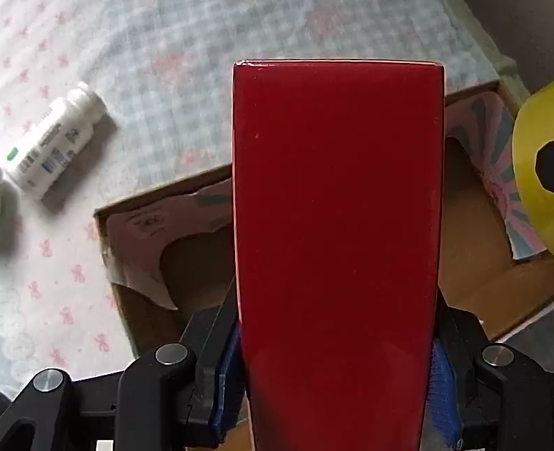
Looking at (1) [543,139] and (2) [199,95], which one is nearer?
(1) [543,139]

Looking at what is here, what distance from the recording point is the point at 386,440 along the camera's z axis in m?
0.092

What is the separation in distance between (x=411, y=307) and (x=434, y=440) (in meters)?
0.301

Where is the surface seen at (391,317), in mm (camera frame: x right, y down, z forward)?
(23, 20, 86)

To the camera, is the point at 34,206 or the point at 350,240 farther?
the point at 34,206

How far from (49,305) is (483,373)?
35.7 centimetres

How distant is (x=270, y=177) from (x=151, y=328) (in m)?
0.221

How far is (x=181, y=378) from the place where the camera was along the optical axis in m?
0.080

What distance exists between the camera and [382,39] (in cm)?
40.8

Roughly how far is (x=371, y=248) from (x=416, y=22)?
42.8 cm

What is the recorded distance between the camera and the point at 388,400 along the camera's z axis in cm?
9.0

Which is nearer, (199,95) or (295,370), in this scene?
(295,370)

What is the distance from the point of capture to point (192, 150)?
0.369 meters

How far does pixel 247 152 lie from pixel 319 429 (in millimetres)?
65

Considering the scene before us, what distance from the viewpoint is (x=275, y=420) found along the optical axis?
9.3 cm

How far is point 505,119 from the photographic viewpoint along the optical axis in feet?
0.971

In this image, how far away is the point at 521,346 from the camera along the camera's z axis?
0.337 metres

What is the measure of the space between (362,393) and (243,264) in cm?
3.9

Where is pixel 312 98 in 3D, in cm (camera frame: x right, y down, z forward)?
(0.7, -2.4, 7.7)

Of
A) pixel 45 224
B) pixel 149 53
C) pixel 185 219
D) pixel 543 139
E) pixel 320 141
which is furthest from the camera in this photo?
pixel 149 53

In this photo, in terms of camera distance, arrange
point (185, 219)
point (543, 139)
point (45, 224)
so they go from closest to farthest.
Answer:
1. point (543, 139)
2. point (185, 219)
3. point (45, 224)

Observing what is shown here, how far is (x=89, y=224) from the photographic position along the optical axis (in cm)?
35.1

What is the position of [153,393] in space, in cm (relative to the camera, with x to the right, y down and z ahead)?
(-2.3, 3.1, 7.3)
